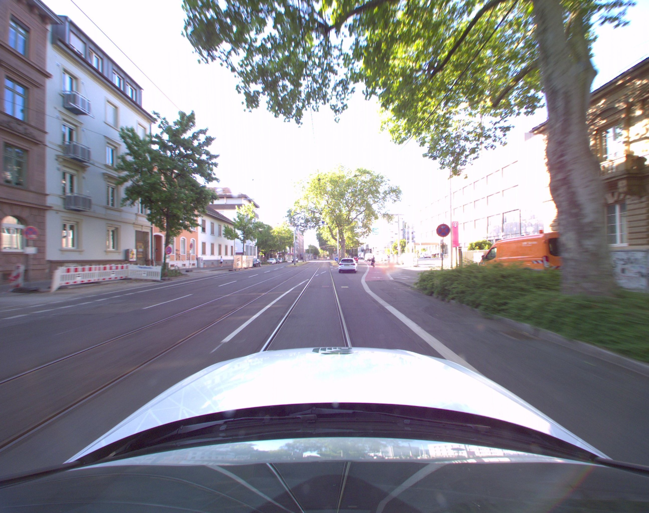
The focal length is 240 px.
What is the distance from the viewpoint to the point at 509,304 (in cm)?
568

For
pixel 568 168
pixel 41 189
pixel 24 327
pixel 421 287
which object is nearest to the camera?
pixel 568 168

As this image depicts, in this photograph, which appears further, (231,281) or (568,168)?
(231,281)

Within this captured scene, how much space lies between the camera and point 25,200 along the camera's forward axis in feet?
45.9

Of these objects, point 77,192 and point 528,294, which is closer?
point 528,294

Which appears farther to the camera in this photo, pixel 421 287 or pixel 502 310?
pixel 421 287

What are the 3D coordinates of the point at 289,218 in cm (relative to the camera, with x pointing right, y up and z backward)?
(-849, 763, -5154)

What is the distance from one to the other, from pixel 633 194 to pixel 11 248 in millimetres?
32686

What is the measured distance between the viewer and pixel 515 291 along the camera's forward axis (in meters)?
6.07

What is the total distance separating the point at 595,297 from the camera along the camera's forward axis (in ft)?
14.3

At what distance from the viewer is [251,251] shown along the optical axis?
60.5 m

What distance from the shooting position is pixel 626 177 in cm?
1175

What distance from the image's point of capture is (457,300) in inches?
305

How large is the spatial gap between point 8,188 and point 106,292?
8.09 meters

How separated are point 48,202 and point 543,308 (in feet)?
80.4

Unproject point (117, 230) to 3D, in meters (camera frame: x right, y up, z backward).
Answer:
(-17.69, 2.06, -20.30)

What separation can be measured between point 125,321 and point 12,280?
10.8 metres

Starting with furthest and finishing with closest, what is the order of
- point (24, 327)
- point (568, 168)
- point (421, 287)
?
1. point (421, 287)
2. point (24, 327)
3. point (568, 168)

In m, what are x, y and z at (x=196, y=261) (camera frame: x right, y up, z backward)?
(-18.00, -0.85, -32.89)

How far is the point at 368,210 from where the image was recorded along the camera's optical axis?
4703 cm

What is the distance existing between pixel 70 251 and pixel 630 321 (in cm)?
2549

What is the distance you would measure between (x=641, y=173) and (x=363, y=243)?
51877 mm

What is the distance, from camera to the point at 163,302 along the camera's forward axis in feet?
28.5
